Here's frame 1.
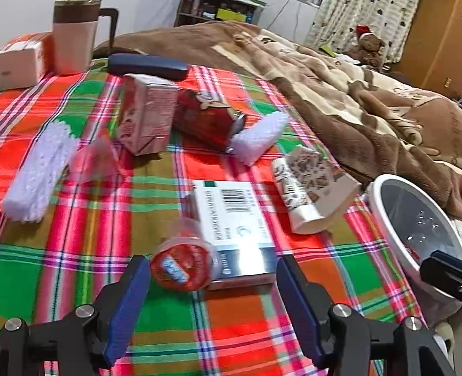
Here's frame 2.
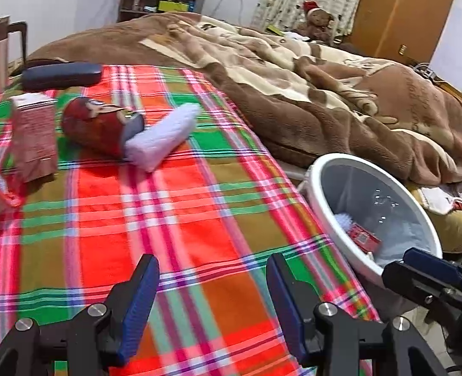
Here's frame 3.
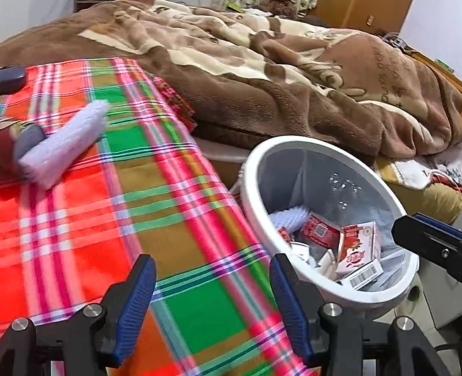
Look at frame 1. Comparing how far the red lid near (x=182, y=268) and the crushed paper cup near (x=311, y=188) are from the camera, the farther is the crushed paper cup.
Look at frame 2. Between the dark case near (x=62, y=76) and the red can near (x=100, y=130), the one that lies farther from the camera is the dark case.
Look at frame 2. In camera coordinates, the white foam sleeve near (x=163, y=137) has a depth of 0.25m.
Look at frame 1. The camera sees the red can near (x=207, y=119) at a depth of 0.27m.
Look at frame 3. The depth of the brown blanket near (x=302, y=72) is 0.85m.
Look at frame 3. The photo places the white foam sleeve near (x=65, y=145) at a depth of 0.19m.
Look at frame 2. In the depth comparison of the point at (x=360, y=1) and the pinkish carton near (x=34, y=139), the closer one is the pinkish carton near (x=34, y=139).
